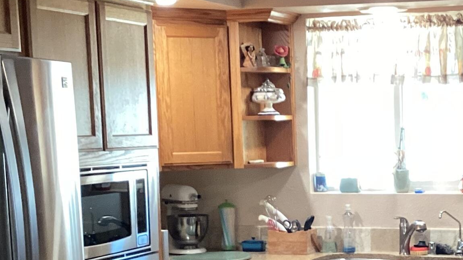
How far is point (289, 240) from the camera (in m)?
5.447
